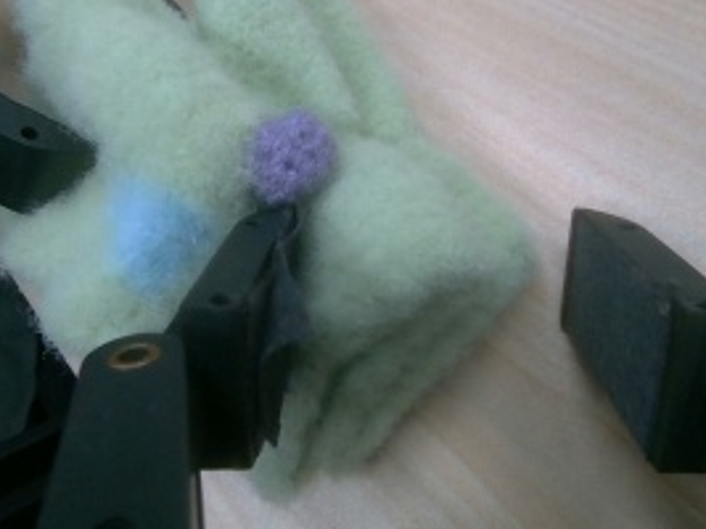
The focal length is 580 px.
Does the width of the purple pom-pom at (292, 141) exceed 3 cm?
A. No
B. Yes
A.
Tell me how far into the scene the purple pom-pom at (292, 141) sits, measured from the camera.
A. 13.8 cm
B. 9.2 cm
B.
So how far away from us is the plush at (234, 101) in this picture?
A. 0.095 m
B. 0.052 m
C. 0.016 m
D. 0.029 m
A.
